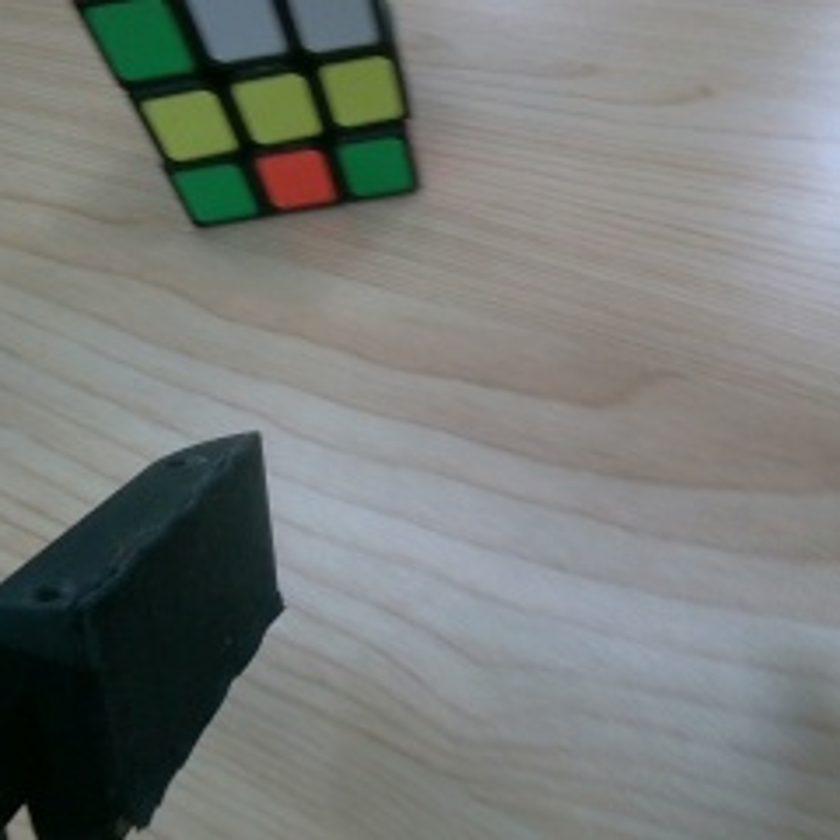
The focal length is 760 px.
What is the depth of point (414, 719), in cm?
12.0
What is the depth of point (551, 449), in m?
0.145
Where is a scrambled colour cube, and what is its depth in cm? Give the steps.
Position in the image: (257, 96)
Edge pixels: (142, 113), (403, 87)
Span in pixels = sqrt((403 - 142)**2 + (113 - 87)**2) = 262 px
Real span ~ 5.4 cm
Distance from the camera = focal length * real span / span in pixels = 760 * 5.4 / 262 = 15.7 cm
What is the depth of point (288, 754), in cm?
11.8
